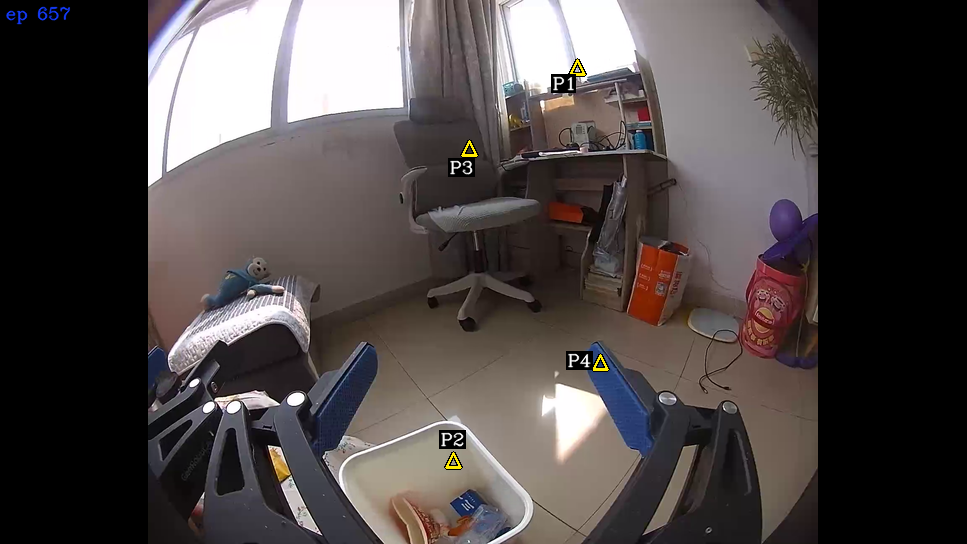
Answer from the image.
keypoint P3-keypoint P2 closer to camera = keypoint P2
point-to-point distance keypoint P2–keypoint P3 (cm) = 134.0
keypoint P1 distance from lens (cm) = 113.5
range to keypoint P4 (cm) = 9.5
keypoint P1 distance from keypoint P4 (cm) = 175.3
